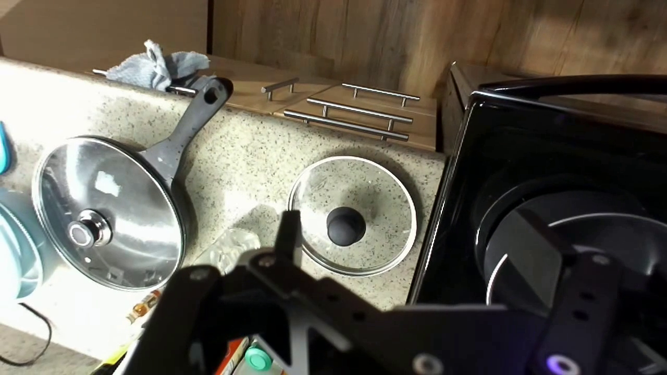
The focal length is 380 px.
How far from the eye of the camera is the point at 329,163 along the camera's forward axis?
541mm

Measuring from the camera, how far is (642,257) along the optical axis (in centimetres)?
35.5

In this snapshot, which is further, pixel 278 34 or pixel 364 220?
pixel 278 34

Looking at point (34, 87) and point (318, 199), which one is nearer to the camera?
point (318, 199)

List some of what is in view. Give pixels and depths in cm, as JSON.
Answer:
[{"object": "lid", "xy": [383, 208], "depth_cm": 54.2}, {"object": "dark knob", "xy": [346, 226], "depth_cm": 50.5}, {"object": "lidded pan", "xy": [112, 208], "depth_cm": 57.1}]

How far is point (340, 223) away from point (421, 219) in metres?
0.118

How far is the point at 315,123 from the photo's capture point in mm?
602

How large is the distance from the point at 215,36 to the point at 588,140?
1313 millimetres

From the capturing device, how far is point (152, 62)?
65.4 centimetres

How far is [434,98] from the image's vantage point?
129.2cm

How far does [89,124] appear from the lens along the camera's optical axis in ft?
2.042

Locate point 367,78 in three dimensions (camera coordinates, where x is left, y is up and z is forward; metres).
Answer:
(-0.108, 0.381, 1.323)

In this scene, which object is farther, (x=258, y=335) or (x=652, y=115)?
(x=652, y=115)

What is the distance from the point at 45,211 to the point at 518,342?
2.400ft

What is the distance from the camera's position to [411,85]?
4.254ft

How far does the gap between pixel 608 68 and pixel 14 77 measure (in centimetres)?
147.2

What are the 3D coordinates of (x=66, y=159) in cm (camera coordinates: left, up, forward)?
(40.3, 4.4, 57.3)

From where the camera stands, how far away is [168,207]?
1.838 feet
